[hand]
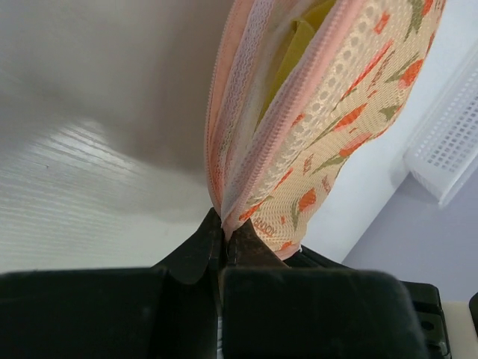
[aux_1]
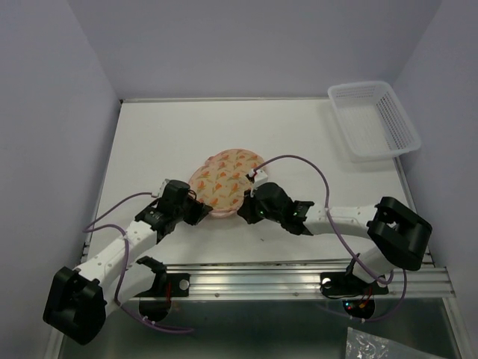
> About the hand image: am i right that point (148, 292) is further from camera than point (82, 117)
No.
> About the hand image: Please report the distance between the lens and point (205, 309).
2.7 inches.
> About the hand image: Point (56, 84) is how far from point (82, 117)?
0.7 inches.
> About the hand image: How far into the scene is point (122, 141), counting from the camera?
6.4 inches.
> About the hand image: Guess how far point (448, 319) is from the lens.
8.3 inches.
